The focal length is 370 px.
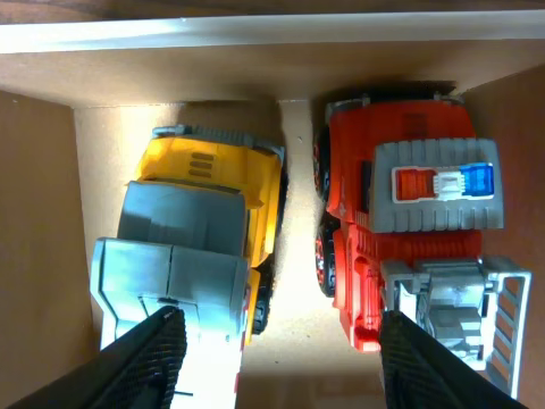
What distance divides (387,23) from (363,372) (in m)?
0.17

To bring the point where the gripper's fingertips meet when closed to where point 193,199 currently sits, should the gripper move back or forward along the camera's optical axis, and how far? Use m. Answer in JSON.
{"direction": "forward", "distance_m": 0.018}

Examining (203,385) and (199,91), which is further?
(199,91)

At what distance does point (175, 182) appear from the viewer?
12.2 cm

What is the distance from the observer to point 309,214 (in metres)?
0.18

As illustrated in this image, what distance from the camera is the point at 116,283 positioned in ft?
0.35

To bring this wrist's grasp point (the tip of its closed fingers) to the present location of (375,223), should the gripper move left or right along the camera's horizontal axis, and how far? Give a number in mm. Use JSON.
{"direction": "right", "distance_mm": 29}

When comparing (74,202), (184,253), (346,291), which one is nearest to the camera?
(184,253)

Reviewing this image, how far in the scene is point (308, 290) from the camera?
0.610 feet

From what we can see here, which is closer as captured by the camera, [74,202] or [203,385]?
[203,385]

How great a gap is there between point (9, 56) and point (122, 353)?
80 mm

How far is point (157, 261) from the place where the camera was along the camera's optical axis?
0.10m

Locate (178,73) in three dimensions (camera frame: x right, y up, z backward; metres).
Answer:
(-0.029, 0.041, -0.116)

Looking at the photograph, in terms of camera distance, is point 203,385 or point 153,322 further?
point 203,385

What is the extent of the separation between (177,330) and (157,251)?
22mm

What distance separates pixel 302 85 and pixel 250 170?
0.124ft

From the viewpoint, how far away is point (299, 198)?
0.18 m

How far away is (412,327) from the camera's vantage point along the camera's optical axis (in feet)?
0.27

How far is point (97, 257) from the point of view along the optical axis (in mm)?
105

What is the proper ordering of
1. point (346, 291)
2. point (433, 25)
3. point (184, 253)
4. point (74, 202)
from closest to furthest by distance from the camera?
point (433, 25)
point (184, 253)
point (346, 291)
point (74, 202)

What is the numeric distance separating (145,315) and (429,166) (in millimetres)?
94

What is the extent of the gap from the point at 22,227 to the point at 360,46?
13.8 centimetres

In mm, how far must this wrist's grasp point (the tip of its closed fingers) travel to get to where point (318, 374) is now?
113

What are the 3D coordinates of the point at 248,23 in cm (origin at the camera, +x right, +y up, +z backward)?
(-0.6, 4.2, -8.6)

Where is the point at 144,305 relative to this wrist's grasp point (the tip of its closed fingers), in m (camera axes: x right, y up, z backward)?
(-0.039, 0.005, -0.012)

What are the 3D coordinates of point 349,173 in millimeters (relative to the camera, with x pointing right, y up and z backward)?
(27, 11, -129)

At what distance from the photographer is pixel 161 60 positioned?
0.333 ft
